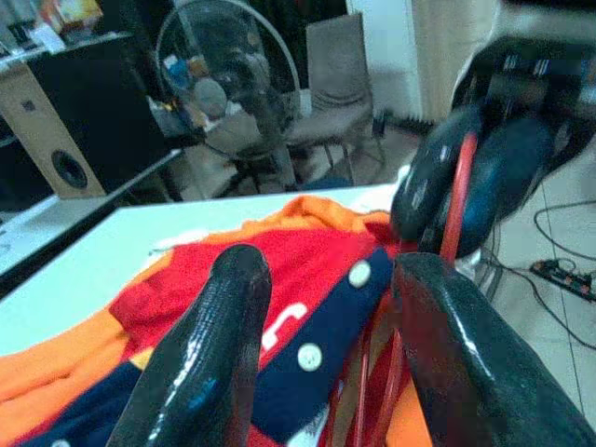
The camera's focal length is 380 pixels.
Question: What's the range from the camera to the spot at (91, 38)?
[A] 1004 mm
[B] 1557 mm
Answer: A

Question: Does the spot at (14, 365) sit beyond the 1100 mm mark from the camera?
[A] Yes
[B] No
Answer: B

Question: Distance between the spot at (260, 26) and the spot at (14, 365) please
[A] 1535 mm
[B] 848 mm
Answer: B

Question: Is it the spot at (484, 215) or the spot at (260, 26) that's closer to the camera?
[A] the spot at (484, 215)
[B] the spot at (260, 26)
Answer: A

